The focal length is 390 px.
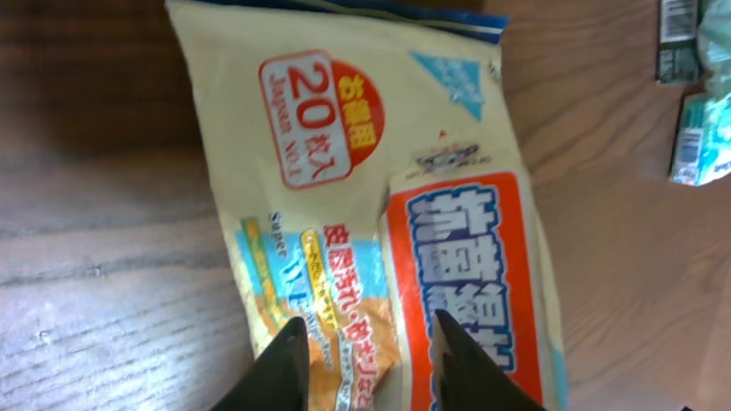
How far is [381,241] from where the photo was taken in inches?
4.85

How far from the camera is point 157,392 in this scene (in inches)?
5.63

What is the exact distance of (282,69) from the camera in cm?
11.0

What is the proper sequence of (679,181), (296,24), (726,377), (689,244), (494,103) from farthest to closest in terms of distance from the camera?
(726,377) → (689,244) → (679,181) → (494,103) → (296,24)

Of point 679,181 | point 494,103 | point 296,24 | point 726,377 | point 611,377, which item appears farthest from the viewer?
point 726,377

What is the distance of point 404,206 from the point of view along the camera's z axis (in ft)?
0.40

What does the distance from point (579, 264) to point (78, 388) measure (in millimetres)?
314

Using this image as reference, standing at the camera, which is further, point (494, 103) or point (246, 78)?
point (494, 103)

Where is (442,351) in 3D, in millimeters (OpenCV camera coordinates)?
(16, 31, 82)

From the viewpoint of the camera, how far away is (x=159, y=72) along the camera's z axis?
12.0 cm

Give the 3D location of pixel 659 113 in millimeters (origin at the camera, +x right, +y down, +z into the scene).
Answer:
(240, -75, 319)

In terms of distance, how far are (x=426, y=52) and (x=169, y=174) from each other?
0.09m

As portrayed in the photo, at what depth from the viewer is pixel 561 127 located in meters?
0.25

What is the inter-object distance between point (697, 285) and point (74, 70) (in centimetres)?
63.8

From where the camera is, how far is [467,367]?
0.07 meters

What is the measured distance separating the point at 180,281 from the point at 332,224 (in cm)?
6.3

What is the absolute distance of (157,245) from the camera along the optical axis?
0.13 m

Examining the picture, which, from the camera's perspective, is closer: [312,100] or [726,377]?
[312,100]

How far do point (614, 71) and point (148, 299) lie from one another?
1.003ft

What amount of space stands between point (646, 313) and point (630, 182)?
0.581 ft

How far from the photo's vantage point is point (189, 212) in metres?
0.14

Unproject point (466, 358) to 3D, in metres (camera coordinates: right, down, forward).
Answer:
(0.018, 0.027, 0.070)

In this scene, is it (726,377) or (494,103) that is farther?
(726,377)
